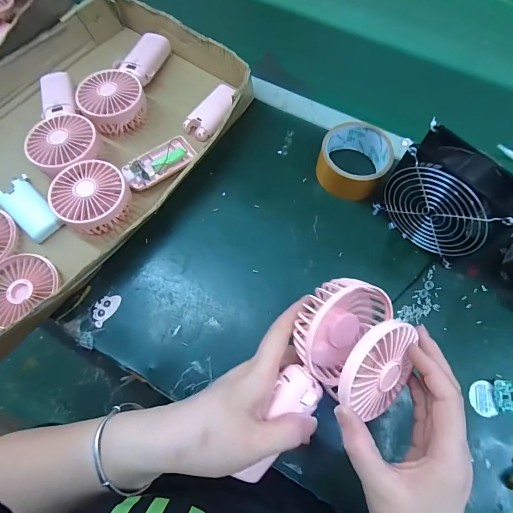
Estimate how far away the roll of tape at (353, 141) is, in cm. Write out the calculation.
Endpoints: (355, 121), (355, 200)
Physical size ≈ 10.3 cm
Size in pixels = 200 − 121 = 79 px
Focal length ≈ 320 px
Distance = focal length × physical size ÷ size in pixels = 320 × 10.3 ÷ 79 = 41.7 cm
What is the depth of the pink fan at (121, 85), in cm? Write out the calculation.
Endpoints: (80, 111), (170, 44)
Physical size ≈ 16.4 cm
Size in pixels = √((170 − 80)² + (111 − 44)²) = 112 px
Distance = focal length × physical size ÷ size in pixels = 320 × 16.4 ÷ 112 = 46.9 cm
